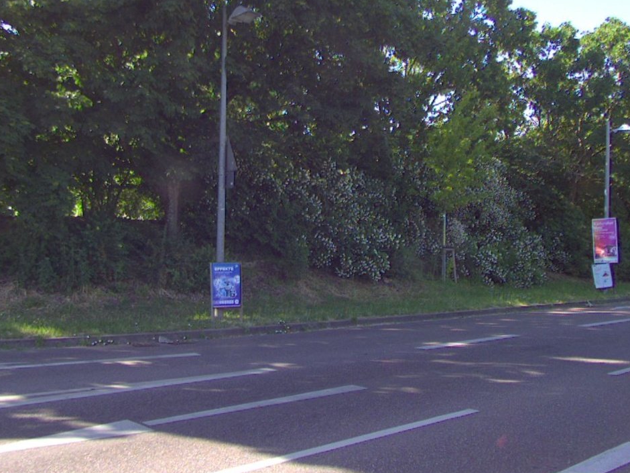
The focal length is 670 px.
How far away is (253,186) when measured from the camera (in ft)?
64.9

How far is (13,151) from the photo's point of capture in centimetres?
1208

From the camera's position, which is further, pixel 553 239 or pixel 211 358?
pixel 553 239

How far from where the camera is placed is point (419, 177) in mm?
25919

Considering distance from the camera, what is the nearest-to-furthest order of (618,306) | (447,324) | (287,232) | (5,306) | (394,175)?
(5,306)
(447,324)
(287,232)
(618,306)
(394,175)

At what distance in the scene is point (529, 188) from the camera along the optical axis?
32.3m

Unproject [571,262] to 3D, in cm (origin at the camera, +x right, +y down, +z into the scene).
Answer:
(1111, 114, 3075)

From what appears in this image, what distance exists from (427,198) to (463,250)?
9.63 feet

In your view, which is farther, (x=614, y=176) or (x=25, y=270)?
(x=614, y=176)

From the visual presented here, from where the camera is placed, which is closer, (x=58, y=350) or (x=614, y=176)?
(x=58, y=350)

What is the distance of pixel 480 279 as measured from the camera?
2419 centimetres

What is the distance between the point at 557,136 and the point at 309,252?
1837cm

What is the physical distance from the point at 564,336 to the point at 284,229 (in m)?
8.85

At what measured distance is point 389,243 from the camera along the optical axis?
21.1 metres

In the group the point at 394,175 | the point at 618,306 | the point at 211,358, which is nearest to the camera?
the point at 211,358

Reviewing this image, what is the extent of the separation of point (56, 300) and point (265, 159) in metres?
8.46

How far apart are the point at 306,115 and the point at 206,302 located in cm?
466

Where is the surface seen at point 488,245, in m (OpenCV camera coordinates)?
(6.00, 0.31, 24.21)

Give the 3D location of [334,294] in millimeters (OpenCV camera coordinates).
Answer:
(492, 1535, 18561)

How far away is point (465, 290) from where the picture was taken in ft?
72.0

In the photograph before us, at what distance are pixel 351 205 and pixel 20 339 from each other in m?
12.9

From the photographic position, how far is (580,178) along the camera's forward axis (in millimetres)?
31561

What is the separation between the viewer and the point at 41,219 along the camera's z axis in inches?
509
